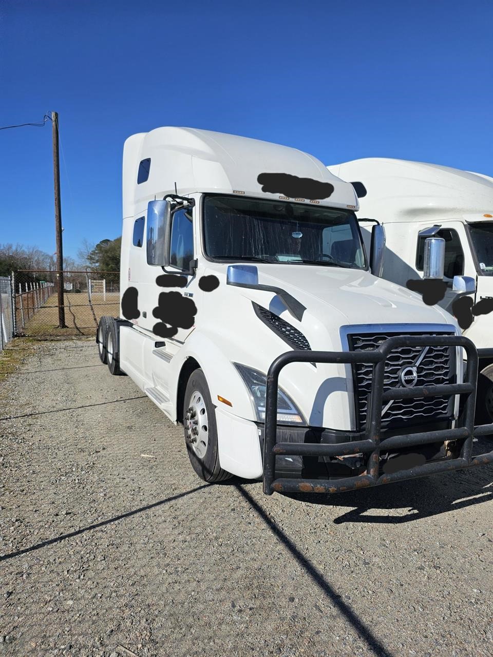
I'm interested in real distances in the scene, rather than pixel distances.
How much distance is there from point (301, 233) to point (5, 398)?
518 centimetres

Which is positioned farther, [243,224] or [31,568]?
[243,224]

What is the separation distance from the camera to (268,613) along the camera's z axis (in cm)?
262

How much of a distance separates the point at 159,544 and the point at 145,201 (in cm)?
466

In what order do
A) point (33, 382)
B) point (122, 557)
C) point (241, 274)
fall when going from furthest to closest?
point (33, 382)
point (241, 274)
point (122, 557)

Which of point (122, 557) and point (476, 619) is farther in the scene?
point (122, 557)

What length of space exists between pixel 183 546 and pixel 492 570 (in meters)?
2.07

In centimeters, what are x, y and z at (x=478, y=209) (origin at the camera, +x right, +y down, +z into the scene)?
(312, -160, 627)

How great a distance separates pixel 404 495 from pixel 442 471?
0.92 meters

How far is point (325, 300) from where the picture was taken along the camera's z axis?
11.5ft

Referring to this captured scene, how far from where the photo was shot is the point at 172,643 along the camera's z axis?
7.83 feet

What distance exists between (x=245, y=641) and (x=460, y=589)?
4.56ft

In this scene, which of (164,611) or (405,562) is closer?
(164,611)

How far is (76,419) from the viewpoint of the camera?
20.0 ft

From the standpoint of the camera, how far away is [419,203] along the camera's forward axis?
6.54 m

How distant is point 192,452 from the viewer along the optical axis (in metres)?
4.22

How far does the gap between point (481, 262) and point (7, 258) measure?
49.0 m

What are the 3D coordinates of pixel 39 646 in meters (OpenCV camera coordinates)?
(-1.03, 1.59, 2.33)

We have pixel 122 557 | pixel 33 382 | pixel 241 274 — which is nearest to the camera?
pixel 122 557

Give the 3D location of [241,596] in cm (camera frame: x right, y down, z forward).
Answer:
(-3, 158, 276)

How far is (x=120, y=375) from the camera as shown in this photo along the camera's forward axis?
878cm

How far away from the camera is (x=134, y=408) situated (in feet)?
21.7

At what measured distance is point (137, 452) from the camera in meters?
4.97
